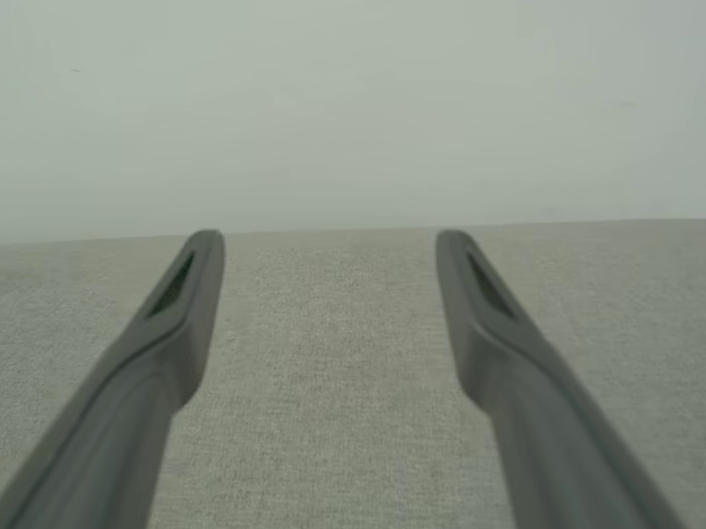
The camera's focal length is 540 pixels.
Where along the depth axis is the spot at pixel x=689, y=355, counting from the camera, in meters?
0.327
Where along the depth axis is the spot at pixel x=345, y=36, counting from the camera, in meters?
0.588
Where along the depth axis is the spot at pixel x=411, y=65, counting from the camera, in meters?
0.597
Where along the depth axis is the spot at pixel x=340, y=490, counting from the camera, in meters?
0.257
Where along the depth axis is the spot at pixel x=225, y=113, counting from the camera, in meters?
0.640
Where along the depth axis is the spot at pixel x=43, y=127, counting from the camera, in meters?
0.670
